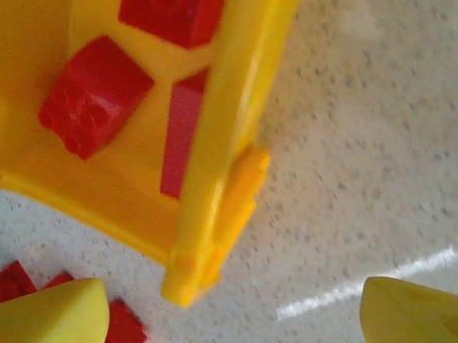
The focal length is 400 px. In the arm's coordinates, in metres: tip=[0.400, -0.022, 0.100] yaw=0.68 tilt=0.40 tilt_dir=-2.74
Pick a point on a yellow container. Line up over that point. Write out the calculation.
Yellow container: at (236, 52)
Spot straight below the gripper: (310, 162)
Error right in the picture: about -0.002 m
Error up in the picture: about 0.055 m
Picture right, in the arm's axes = (cos(yaw), sin(yaw)) = (cos(0.68), sin(0.68)) = (0.778, 0.629)
Picture up, in the arm's axes = (-sin(yaw), cos(yaw)) = (-0.629, 0.778)
Move = error right * picture right + error up * picture up = -0.002 * (0.778, 0.629) + 0.055 * (-0.629, 0.778) = (-0.036, 0.042) m
New position = tip + move = (0.400, -0.022) + (-0.036, 0.042) = (0.364, 0.020) m
Length of the move = sqrt((-0.036)^2 + 0.042^2) = 0.055 m
Already lined up (within 0.02 m)? 0.055 >= 0.02, so no
